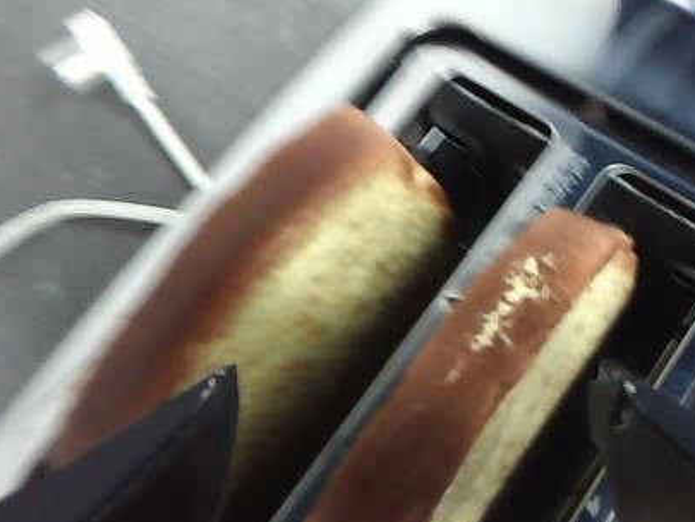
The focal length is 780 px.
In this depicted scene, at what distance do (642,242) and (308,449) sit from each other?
99mm

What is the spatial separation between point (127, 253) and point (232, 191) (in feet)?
0.876

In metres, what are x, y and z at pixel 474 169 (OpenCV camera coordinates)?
(0.036, -0.026, 0.217)

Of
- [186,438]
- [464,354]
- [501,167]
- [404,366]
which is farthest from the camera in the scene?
[501,167]

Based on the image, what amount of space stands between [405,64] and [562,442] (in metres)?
0.107

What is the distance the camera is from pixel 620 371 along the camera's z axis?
125mm

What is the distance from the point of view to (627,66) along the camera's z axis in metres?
0.200

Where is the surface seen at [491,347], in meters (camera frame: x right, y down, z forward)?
(0.026, 0.016, 0.141)

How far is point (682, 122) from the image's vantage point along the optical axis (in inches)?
7.59

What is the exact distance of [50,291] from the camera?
1.358 ft

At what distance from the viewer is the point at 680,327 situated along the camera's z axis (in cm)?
18.5

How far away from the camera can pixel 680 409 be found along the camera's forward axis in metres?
0.109

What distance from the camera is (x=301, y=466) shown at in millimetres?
191

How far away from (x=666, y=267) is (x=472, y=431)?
0.091 metres

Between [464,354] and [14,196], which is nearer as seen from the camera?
[464,354]

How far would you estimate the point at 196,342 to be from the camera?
0.152 m

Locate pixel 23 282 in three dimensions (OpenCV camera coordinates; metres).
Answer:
(-0.165, 0.011, 0.417)

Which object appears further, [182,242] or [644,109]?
[644,109]

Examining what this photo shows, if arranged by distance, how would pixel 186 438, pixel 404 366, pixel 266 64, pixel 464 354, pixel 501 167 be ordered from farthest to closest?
1. pixel 266 64
2. pixel 501 167
3. pixel 404 366
4. pixel 464 354
5. pixel 186 438

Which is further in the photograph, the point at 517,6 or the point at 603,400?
the point at 517,6

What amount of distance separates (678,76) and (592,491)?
0.108 m

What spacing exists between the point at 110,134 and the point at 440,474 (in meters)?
0.351

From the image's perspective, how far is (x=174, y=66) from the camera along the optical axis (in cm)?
44.2
